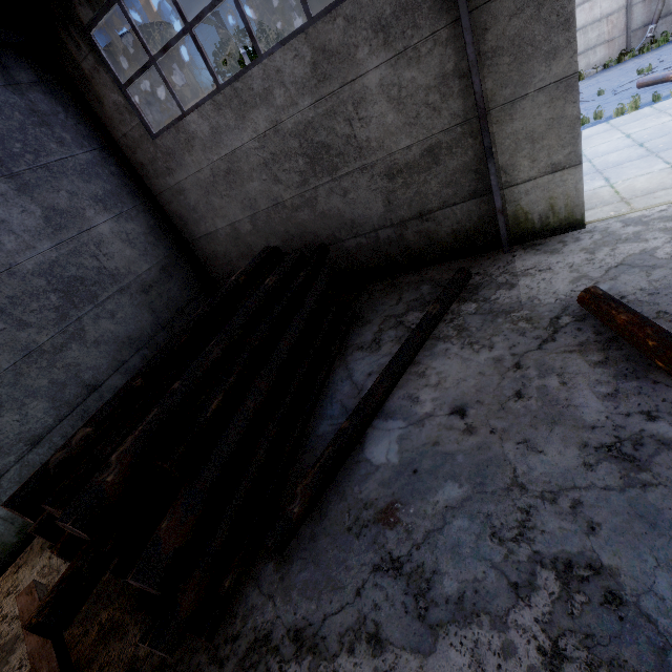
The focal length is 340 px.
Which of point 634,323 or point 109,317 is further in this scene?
point 109,317

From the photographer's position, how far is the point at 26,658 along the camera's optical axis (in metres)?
4.13

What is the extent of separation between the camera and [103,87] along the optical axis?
7.33 m

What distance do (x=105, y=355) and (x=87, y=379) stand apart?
0.61 metres

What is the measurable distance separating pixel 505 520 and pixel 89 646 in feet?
16.0

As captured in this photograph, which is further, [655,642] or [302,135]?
[302,135]

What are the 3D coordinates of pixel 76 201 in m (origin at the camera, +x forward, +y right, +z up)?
(7.30, -5.65, 2.93)

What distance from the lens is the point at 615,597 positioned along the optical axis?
245 centimetres

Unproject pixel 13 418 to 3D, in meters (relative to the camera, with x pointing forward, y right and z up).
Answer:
(5.94, -5.71, -1.46)

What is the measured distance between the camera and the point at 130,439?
353cm

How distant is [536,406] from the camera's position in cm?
388

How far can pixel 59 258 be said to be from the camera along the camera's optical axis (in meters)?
6.88

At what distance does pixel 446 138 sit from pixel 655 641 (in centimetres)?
671

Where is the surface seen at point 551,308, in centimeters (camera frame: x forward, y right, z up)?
(500, 321, 41)

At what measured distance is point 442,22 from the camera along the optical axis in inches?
200

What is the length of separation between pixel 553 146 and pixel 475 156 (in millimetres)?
1216

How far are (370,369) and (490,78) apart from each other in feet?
16.4

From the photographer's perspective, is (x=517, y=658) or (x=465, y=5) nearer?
(x=517, y=658)

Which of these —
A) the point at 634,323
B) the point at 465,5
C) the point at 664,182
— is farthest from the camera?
the point at 664,182

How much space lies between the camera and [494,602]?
271 centimetres

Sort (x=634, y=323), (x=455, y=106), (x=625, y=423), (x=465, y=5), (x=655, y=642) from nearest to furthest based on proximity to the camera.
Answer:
(x=655, y=642), (x=625, y=423), (x=634, y=323), (x=465, y=5), (x=455, y=106)

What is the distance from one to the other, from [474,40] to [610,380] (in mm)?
5248

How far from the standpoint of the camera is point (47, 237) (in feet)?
22.2
